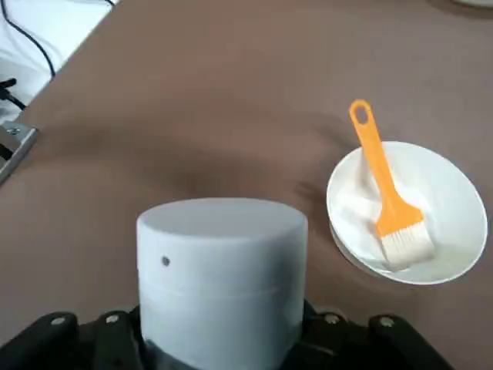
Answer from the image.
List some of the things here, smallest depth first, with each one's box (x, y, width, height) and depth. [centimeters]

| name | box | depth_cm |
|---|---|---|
| white bowl | [327, 142, 161, 143] | 23.4 |
| orange brush | [349, 99, 86, 172] | 24.8 |

